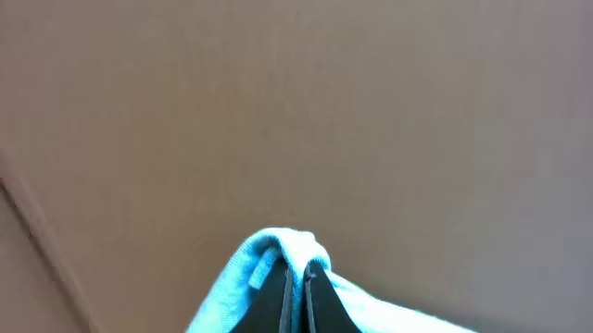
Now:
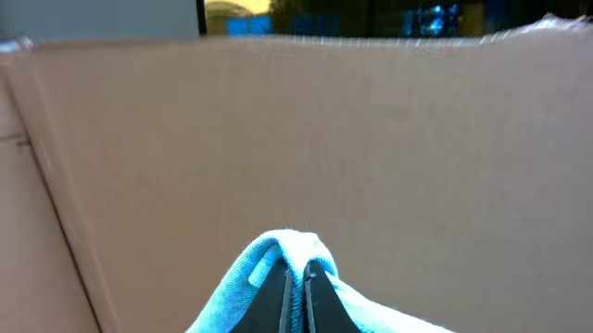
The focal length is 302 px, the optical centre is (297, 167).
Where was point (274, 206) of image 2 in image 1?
[235, 132]
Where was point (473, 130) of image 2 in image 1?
[474, 45]
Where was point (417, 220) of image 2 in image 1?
[396, 152]
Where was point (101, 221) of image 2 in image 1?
[26, 146]
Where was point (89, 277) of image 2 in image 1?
[22, 213]
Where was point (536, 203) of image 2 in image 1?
[526, 136]
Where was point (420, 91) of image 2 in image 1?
out of view
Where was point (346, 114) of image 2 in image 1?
[326, 15]
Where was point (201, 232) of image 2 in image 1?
[150, 161]
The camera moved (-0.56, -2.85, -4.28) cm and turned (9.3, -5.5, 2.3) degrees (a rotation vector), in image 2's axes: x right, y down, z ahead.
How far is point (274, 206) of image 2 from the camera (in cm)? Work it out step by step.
Same point in image 1: (235, 132)
Lens distortion: small
With the camera's turn undone = (235, 132) rotated by (-9.3, 5.5, -2.3) degrees = (265, 183)
Parallax in y = 183 − 206 = -23 px
Pixels from centre = 183 − 167 = 16 px
Depth = (focal length × move down − pixels from centre × move ahead) ÷ parallax = (302 × (-2.85) − 16 × (-4.28)) ÷ (-23) = (-860.7 − (-68.48)) ÷ (-23) = -792.22 ÷ (-23) = 34.4 cm
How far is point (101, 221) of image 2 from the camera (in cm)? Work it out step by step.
Same point in image 1: (26, 146)
Lens distortion: small
With the camera's turn undone = (26, 146) rotated by (-9.3, 5.5, -2.3) degrees = (74, 204)
Parallax in x = 74 − 101 = -27 px
Pixels from centre = 74 − 297 = -223 px
Depth = (focal length × move right − pixels from centre × move ahead) ÷ parallax = (302 × (-0.56) − (-223) × (-4.28)) ÷ (-27) = (-169.12 − 954.44) ÷ (-27) = -1123.56 ÷ (-27) = 41.6 cm
